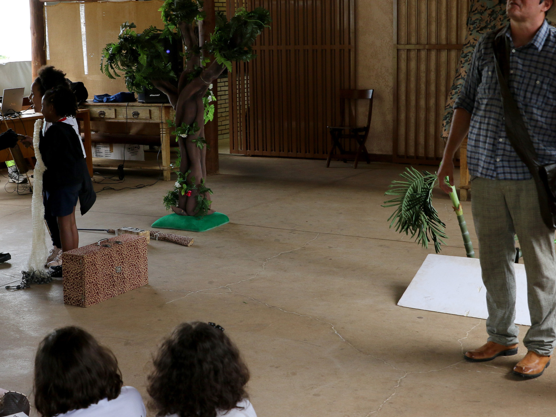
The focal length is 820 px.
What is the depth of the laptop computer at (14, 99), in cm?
930.5
